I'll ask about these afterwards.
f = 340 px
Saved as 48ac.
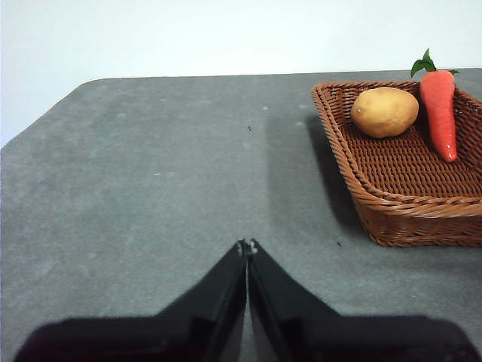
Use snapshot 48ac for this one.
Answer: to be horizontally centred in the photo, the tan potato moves left.
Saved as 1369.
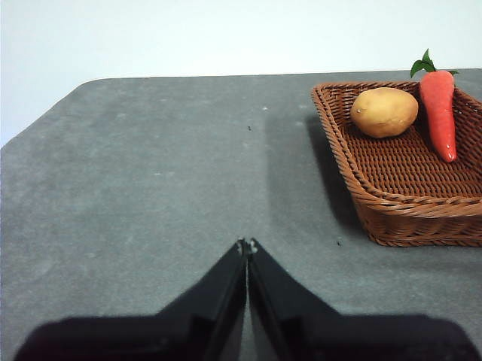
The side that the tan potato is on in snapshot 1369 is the right.
